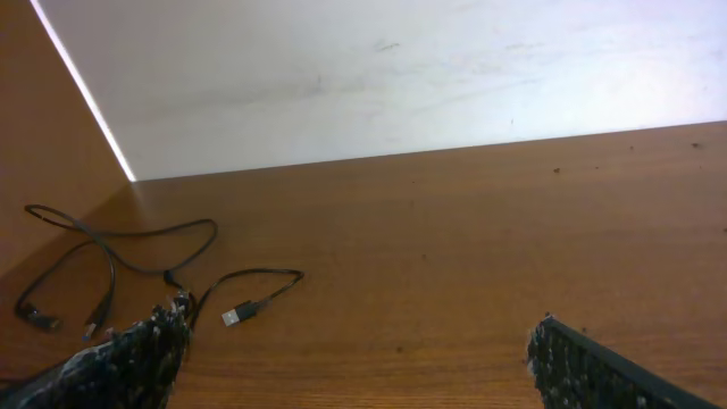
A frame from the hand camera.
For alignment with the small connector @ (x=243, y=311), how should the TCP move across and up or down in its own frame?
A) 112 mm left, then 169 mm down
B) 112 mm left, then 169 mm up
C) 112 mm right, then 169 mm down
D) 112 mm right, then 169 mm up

A)

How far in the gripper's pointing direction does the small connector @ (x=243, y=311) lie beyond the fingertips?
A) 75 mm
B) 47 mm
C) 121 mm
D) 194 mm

D)

